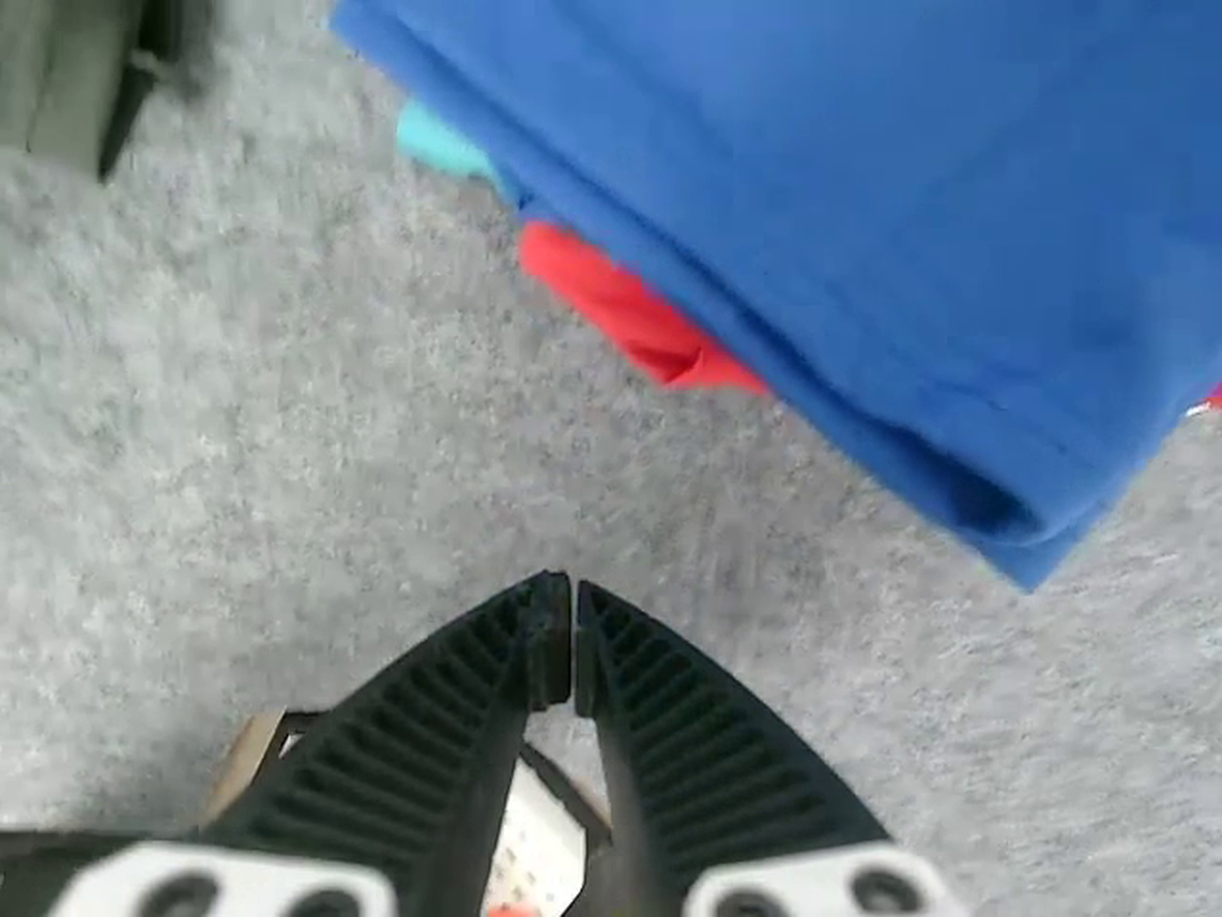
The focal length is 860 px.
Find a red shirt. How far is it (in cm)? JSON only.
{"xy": [640, 321], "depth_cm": 17.0}
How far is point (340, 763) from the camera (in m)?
0.090
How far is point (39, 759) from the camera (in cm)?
27.7
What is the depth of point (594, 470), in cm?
22.3
